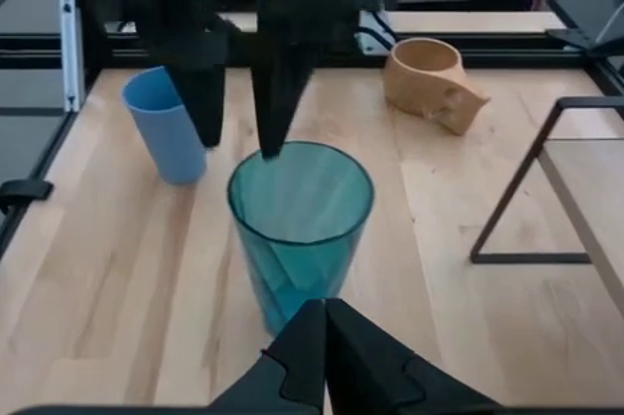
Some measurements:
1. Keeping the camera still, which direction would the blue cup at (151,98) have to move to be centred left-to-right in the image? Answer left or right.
Right.
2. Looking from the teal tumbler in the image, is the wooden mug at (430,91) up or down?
Up.
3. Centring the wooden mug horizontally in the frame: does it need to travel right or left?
Left.
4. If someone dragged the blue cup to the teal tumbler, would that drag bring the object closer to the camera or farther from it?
Closer.
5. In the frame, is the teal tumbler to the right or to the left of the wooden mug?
Left.
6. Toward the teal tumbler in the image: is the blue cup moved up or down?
Down.
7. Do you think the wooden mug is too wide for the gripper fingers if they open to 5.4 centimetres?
Yes.
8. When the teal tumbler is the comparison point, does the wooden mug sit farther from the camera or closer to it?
Farther.
